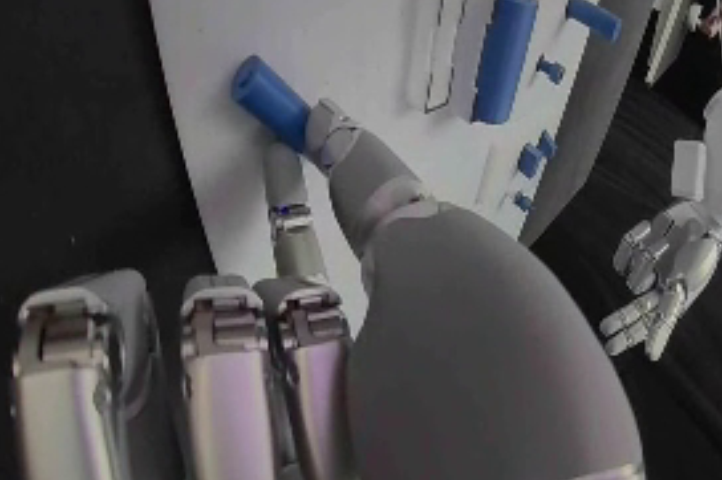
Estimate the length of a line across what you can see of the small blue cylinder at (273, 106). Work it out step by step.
Real span ≈ 3.2 cm
Endpoints: (236, 68), (307, 140)
Span in the image = √((307 − 236)² + (140 − 68)²) = 101 px
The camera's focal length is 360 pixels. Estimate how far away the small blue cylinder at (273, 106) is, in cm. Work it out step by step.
Distance from the camera = focal length × real span ÷ span in the image = 360 × 3.2 ÷ 101 = 11.4 cm
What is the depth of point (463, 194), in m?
0.283
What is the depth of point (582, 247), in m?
1.090
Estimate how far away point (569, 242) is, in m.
1.092
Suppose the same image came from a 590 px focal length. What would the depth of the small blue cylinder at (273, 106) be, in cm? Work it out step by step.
Distance from the camera = focal length × real span ÷ span in the image = 590 × 3.2 ÷ 101 = 18.7 cm
